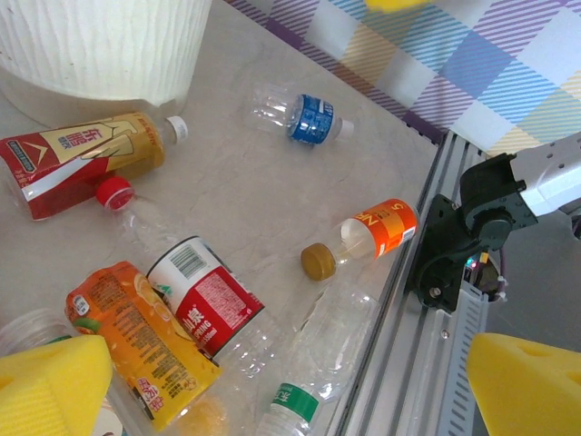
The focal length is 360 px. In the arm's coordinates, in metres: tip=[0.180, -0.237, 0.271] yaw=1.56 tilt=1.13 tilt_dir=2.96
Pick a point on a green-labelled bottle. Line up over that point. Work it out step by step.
Green-labelled bottle: at (290, 403)
Spot straight below the gripper: below the image
Error right in the image ≈ 0.079 m
Error up in the image ≈ 0.025 m
Image right, in the arm's axes = (cos(yaw), sin(yaw)) = (cos(1.56), sin(1.56)) = (0.011, 1.000)
Image up, in the arm's axes = (-sin(yaw), cos(yaw)) = (-1.000, 0.011)
Move = error right · image right + error up · image up = 0.079 · (0.011, 1.000) + 0.025 · (-1.000, 0.011) = (-0.024, 0.079) m
New position = tip + move = (0.180, -0.237) + (-0.024, 0.079) = (0.156, -0.158) m
Length of the move = √((-0.024)² + 0.079²) = 0.083 m
Lined up before the move (within 0.02 m)? 0.083 ≥ 0.02, so no
